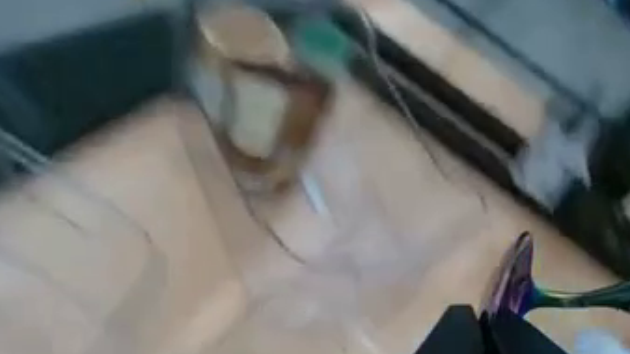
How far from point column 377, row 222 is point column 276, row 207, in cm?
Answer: Just about 8.8 centimeters.
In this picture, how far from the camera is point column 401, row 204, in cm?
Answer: 55.0 centimeters or so.
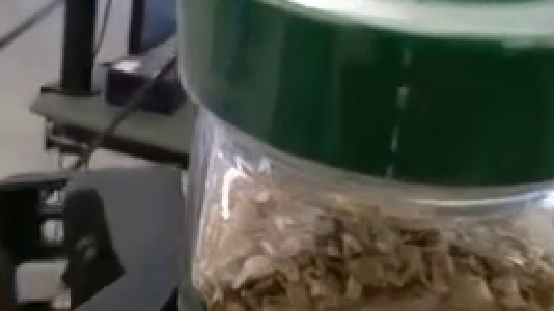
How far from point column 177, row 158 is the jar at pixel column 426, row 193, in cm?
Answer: Just about 88.4 centimeters.
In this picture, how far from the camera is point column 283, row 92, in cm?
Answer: 5.8 centimeters or so.
